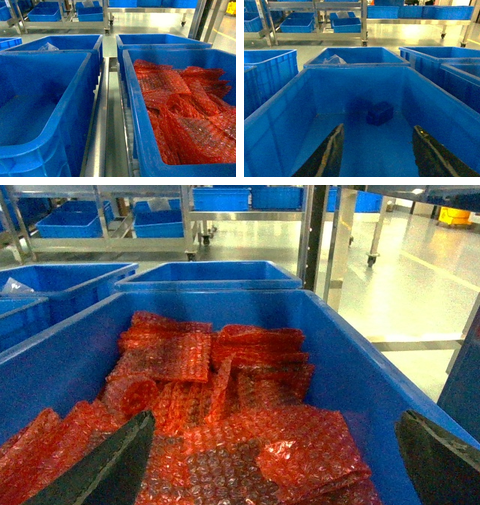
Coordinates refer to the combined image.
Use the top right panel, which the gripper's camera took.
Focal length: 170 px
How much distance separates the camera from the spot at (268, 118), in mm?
It's about 248 mm away.

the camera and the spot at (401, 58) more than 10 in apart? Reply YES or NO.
YES

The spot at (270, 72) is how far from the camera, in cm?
Depth: 64.0 cm.

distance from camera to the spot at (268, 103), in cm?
About 26.5 cm from the camera.

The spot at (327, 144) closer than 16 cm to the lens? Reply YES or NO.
YES

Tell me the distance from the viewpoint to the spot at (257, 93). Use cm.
Roughly 52.9 cm from the viewpoint.

